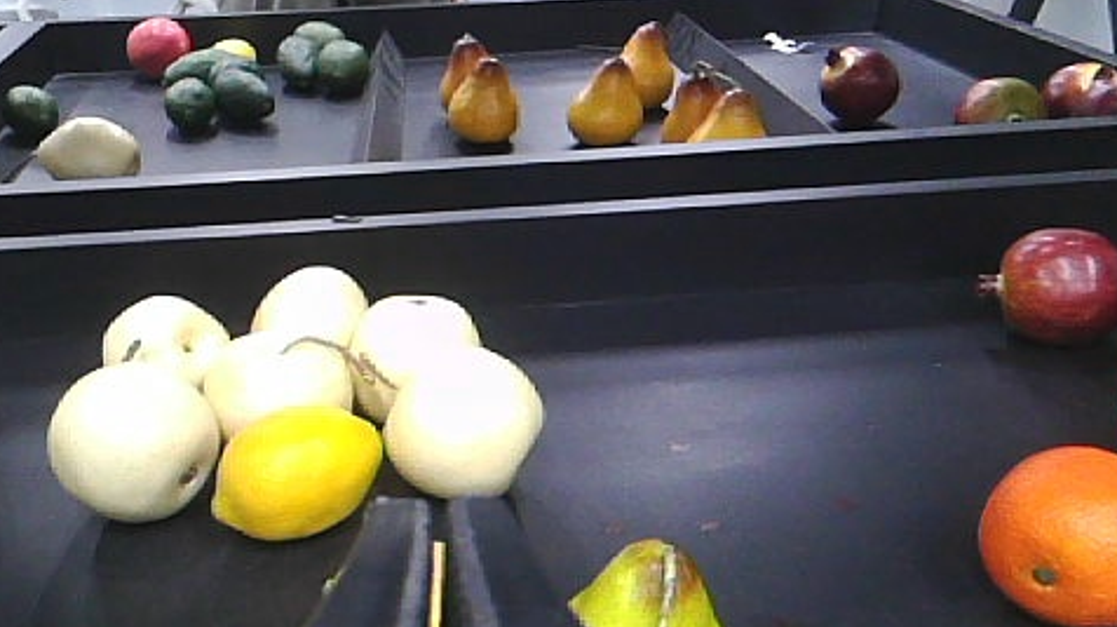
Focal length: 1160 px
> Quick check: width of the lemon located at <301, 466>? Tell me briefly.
The lemon located at <301, 466> is approximately 8.1 cm in width.
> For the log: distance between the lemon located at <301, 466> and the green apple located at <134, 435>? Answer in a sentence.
As the crow flies, the lemon located at <301, 466> to the green apple located at <134, 435> is 8.7 cm.
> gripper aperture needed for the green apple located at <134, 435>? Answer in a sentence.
Side to side, the width of the green apple located at <134, 435> is about 8.6 cm.
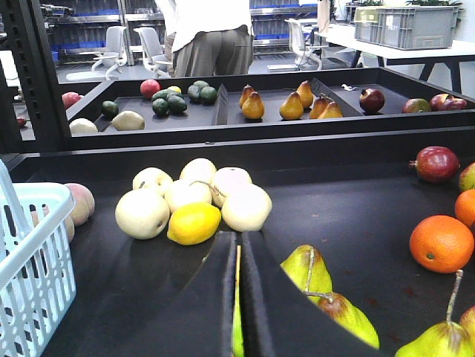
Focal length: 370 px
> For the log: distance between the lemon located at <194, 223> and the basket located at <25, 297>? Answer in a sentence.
As the crow flies, the lemon located at <194, 223> to the basket located at <25, 297> is 25.5 cm.
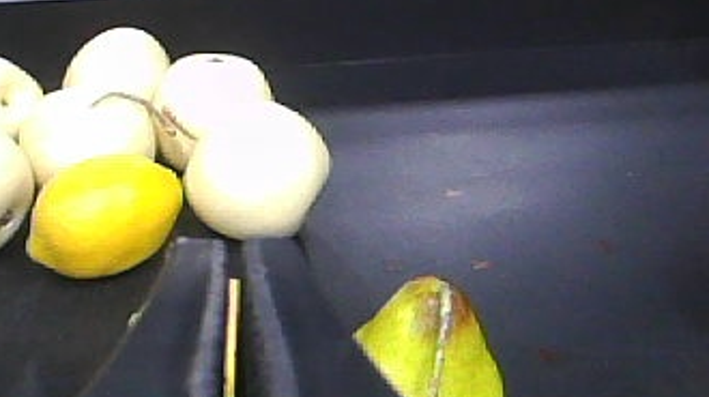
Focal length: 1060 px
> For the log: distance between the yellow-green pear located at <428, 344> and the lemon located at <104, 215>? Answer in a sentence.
As the crow flies, the yellow-green pear located at <428, 344> to the lemon located at <104, 215> is 21.2 cm.
